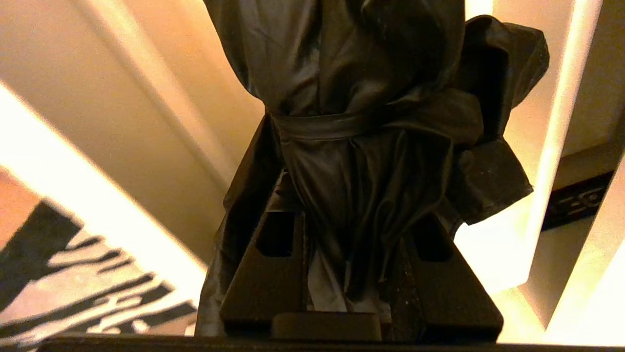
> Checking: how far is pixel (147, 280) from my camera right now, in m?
Close to 0.775 m.
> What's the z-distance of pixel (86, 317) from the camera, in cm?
Pixel (86, 317) sits about 83.6 cm away.
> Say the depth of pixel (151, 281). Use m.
That's 0.782 m.
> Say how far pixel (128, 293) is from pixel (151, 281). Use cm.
That's roughly 7.5 cm.
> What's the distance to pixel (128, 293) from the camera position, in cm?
Estimated at 79.5 cm.
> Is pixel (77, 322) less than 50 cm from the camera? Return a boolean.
false
